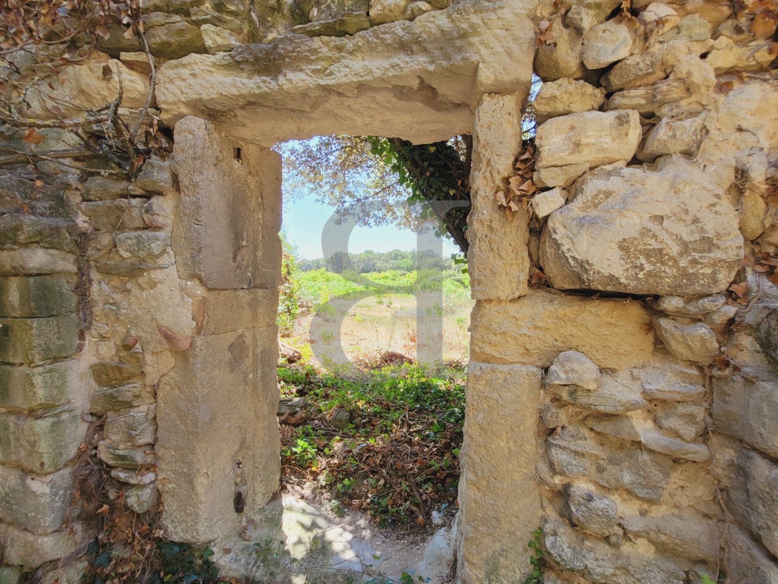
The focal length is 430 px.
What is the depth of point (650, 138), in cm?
152.9
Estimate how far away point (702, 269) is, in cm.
145.0
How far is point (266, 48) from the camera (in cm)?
173.4
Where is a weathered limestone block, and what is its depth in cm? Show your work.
Position in the image: (214, 428)
Edges: (198, 541), (236, 331)
Apparent span = √((236 − 198)² + (541 − 331)²) = 213 px
Actual span ≈ 100.0 cm
Distance from the camera = focal length × actual span / apparent span = 430 × 100.0 / 213 = 201.9 cm
